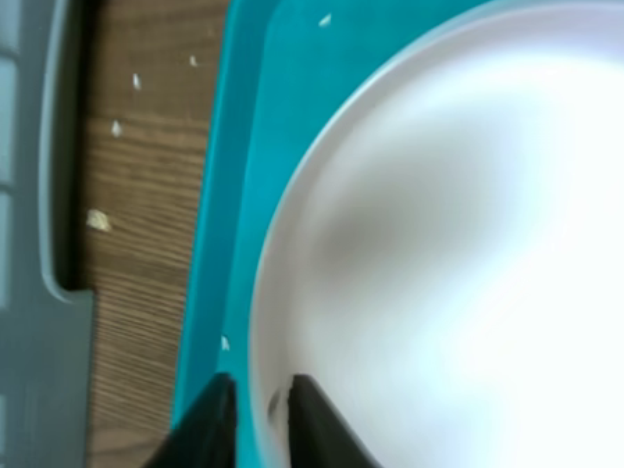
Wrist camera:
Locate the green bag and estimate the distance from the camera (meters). no green bag in this image
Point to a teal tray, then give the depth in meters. (235, 150), 0.20 m
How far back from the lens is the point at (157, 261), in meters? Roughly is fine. about 0.22 m
